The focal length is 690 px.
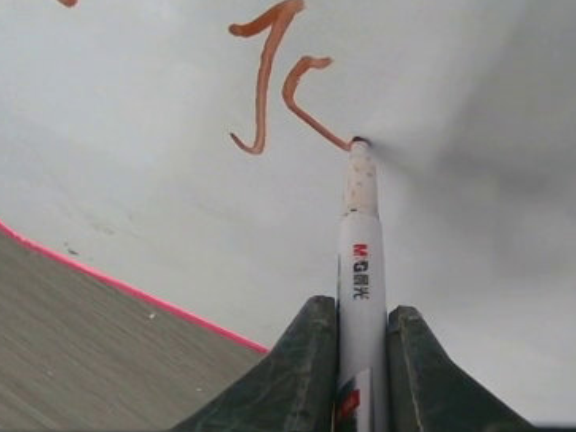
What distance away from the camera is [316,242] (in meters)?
0.237

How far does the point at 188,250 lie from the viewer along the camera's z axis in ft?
0.958

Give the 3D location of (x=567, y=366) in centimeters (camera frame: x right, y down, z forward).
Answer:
(9.7, 5.2, 22.7)

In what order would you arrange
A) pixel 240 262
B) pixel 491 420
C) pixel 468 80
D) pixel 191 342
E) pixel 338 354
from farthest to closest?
pixel 191 342
pixel 240 262
pixel 468 80
pixel 338 354
pixel 491 420

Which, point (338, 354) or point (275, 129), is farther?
point (275, 129)

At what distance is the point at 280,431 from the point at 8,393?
40.2 cm

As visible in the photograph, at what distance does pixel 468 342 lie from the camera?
0.801ft

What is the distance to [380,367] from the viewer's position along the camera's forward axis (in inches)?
4.59

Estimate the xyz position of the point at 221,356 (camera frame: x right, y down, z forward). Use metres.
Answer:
(-0.036, 0.079, 0.393)

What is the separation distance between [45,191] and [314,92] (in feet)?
0.570

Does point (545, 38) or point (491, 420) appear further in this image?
point (545, 38)

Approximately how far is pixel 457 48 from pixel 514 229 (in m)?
0.061

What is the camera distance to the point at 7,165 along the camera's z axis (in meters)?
0.304

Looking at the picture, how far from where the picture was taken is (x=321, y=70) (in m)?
0.168

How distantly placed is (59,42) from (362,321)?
13.6 cm

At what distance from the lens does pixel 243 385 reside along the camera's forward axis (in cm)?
9.8

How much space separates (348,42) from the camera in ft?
0.513

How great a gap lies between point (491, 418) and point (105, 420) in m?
0.377

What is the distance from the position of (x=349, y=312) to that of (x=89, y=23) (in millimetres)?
117

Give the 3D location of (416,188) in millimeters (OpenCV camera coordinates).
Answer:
(36, -8, 187)

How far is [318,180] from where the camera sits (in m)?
0.206

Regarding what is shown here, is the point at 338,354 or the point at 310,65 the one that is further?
the point at 310,65

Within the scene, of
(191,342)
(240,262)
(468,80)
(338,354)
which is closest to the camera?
(338,354)
